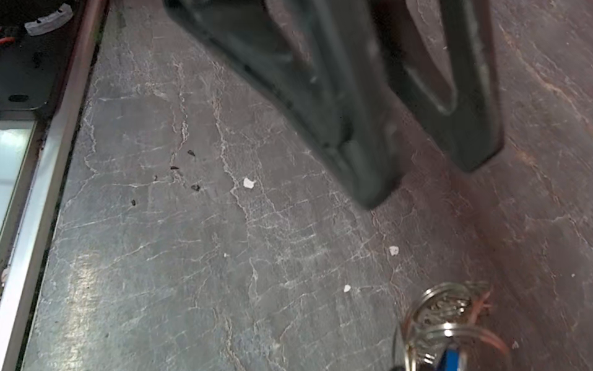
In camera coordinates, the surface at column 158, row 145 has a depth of 33.6cm.
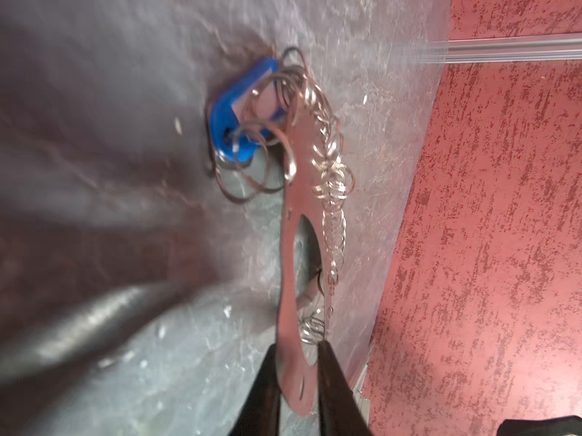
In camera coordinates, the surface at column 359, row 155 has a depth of 22.2cm.
